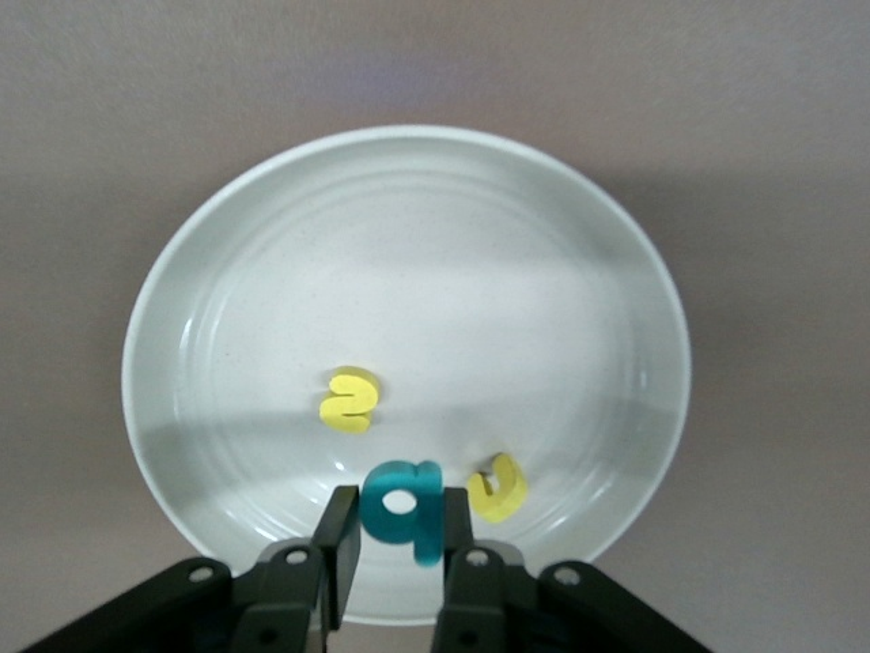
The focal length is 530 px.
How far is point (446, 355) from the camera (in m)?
0.203
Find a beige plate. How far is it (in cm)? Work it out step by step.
Position in the image: (408, 219)
Edges: (124, 346), (690, 351)
Size in the image = √((690 − 124)² + (351 − 346)²) = 566 px
Real size ≈ 19.0 cm
Distance = focal length × real size ÷ size in the image = 530 × 19.0 ÷ 566 = 17.8 cm
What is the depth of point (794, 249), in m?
0.203
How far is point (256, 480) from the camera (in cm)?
21.3
